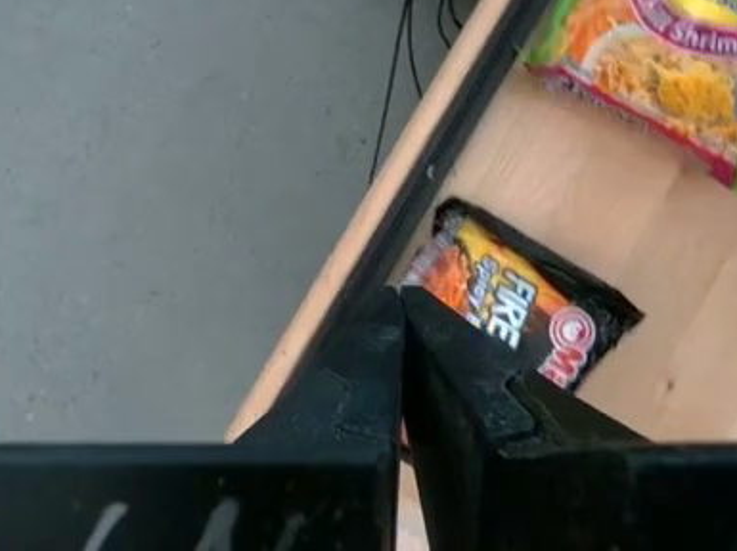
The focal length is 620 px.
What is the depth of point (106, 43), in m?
1.29
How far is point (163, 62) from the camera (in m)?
1.27
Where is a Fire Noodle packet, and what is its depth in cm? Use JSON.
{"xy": [519, 291], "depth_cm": 32.5}
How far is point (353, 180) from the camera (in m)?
1.21
